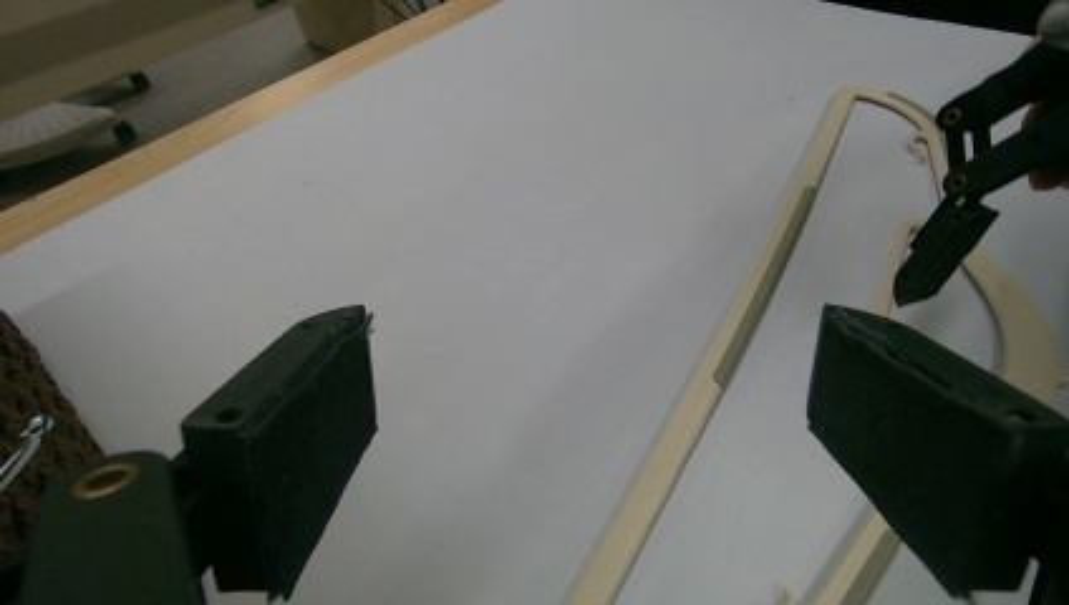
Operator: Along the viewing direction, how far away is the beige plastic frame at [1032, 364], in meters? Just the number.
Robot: 0.228
